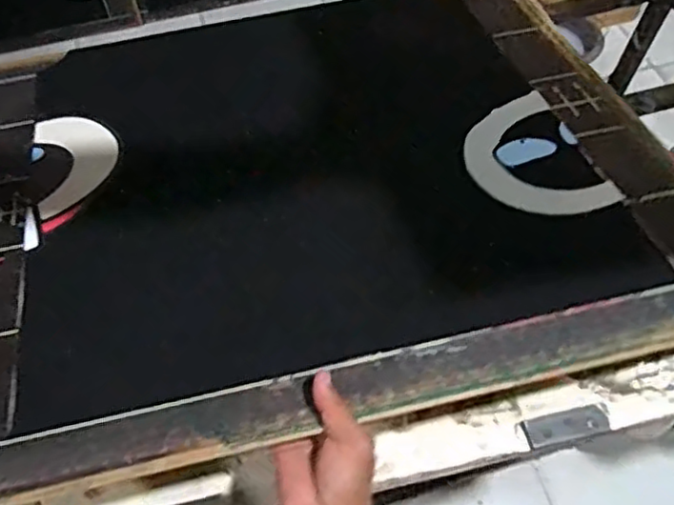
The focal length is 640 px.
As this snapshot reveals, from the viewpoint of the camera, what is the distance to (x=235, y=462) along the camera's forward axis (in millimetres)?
633

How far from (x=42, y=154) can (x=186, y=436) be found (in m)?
0.39

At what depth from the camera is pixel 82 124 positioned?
719 millimetres

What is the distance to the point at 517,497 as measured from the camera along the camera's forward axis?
1.32m

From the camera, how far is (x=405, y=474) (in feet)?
2.11

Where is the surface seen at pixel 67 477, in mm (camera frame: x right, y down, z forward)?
(-199, 161, 485)

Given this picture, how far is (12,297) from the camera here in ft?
1.91

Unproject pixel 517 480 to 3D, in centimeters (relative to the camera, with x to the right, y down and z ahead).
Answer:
(33.2, 41.8, 133.3)

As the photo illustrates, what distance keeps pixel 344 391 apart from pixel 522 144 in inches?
14.10

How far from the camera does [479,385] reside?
55.4 cm

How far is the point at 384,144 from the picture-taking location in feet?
2.33

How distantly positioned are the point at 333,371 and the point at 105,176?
0.34m

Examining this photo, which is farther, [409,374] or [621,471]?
[621,471]

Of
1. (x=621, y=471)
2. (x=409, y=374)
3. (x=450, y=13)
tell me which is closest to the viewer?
(x=409, y=374)

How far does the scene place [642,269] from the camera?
2.116 ft

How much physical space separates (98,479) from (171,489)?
5.58 inches

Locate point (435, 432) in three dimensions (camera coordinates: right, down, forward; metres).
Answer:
(0.089, 0.165, 0.655)

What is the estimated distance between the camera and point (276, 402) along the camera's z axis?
0.54m

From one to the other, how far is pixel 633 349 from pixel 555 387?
0.11 metres

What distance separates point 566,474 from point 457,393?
0.96m

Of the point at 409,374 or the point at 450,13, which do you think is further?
the point at 450,13

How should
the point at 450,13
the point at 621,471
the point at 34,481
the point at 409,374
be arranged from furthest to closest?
1. the point at 621,471
2. the point at 450,13
3. the point at 409,374
4. the point at 34,481
